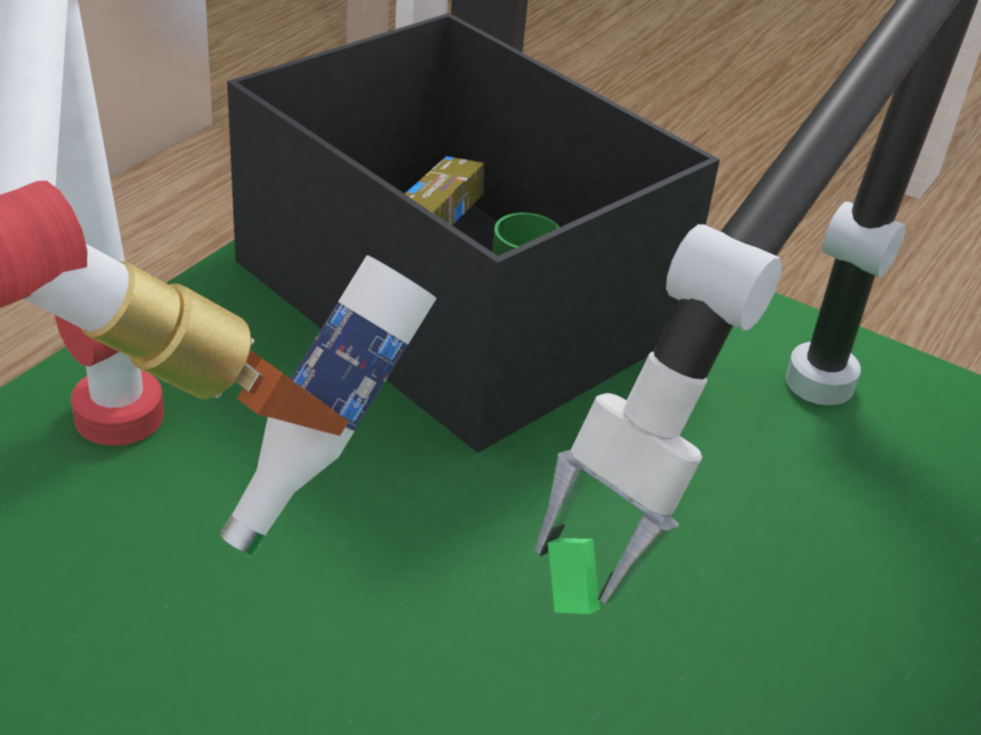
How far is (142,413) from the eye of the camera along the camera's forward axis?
1229 mm

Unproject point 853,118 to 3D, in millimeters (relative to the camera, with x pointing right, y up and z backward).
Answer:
(268, 184, -986)

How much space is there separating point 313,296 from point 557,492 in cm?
48.8

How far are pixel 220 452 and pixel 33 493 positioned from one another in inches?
6.61

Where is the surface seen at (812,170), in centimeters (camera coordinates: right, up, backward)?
(22.9, 14.1, -95.3)

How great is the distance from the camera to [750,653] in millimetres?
1107

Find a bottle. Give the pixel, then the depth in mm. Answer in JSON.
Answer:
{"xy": [338, 384], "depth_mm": 956}

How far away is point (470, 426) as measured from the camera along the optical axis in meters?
1.264

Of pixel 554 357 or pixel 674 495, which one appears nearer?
pixel 674 495

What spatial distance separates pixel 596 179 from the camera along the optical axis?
4.711ft

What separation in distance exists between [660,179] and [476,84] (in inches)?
10.98

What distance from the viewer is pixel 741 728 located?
1.048 m

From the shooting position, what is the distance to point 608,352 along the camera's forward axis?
134.8cm

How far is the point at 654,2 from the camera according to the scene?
3.809 m

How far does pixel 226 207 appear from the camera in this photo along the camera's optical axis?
2794 mm

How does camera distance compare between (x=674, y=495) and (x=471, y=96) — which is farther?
(x=471, y=96)

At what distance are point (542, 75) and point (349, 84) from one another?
0.693 feet

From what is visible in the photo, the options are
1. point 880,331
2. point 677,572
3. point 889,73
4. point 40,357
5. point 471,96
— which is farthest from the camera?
point 880,331
